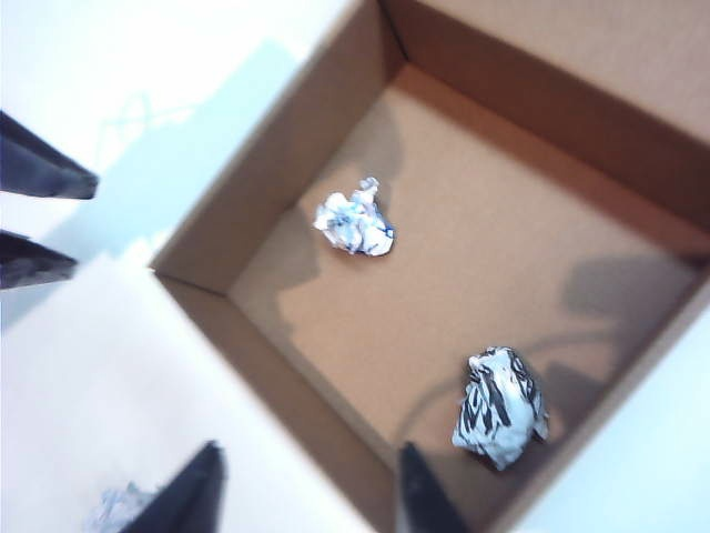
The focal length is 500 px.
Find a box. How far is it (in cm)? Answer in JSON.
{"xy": [546, 200], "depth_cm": 25.4}
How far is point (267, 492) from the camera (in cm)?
27.8
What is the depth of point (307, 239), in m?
0.300
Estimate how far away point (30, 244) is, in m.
0.152
